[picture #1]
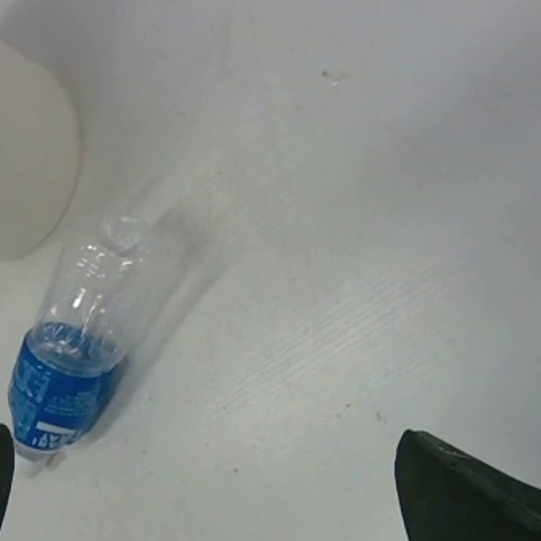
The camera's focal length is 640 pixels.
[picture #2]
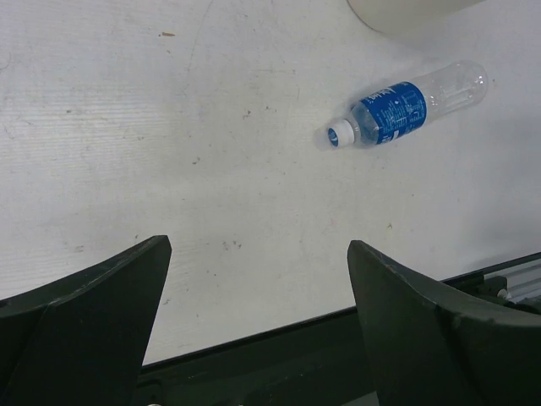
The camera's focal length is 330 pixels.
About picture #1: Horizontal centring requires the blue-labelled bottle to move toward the right.
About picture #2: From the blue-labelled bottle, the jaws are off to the left as seen in the photo.
